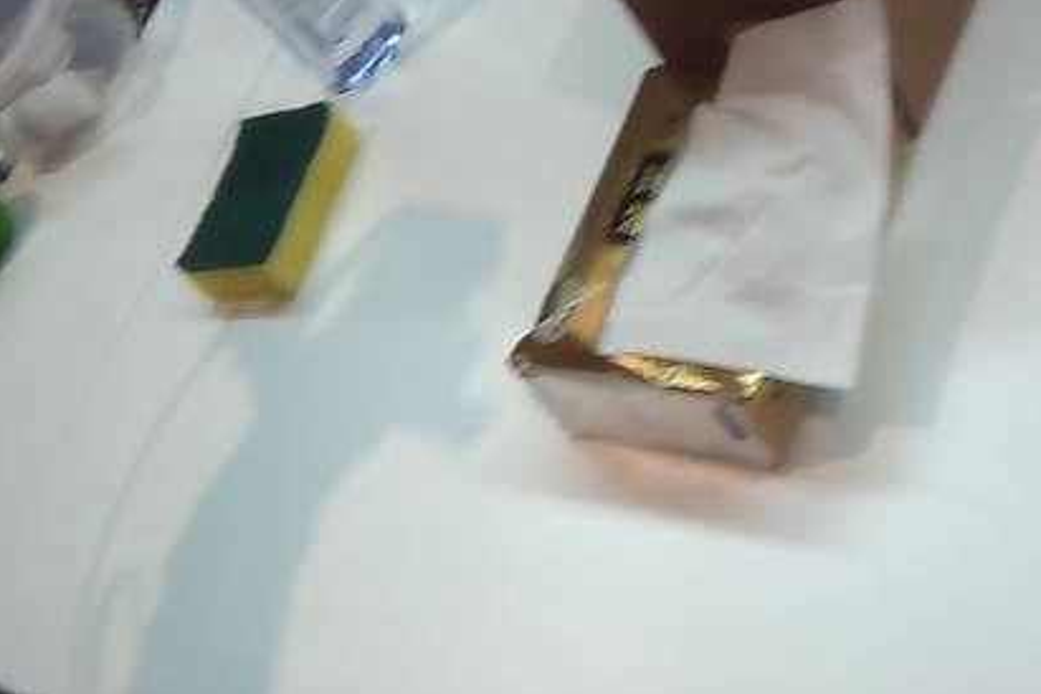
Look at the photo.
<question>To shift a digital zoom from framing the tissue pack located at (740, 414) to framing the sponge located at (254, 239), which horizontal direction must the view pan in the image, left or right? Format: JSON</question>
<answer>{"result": "left"}</answer>
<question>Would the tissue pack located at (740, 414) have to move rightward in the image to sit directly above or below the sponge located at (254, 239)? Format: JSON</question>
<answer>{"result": "no"}</answer>
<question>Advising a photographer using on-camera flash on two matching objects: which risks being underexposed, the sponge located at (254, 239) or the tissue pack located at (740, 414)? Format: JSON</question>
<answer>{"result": "the sponge"}</answer>
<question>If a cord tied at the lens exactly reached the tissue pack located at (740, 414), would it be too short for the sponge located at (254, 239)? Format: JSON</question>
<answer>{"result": "yes"}</answer>
